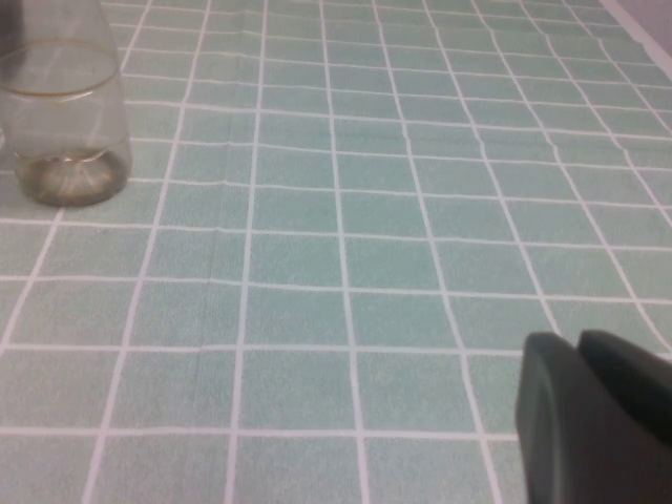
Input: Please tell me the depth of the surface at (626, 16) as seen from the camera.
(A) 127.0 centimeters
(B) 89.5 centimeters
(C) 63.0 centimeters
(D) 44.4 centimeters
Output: (C) 63.0 centimeters
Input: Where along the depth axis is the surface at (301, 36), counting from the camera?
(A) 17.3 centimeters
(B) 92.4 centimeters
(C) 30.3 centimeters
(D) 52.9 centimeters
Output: (D) 52.9 centimeters
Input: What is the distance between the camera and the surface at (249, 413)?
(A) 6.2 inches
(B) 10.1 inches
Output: (B) 10.1 inches
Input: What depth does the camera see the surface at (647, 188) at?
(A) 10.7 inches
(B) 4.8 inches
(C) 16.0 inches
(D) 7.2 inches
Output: (C) 16.0 inches
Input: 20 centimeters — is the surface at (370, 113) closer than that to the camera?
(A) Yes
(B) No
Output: (B) No
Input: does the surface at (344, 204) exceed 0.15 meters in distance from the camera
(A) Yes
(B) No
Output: (A) Yes
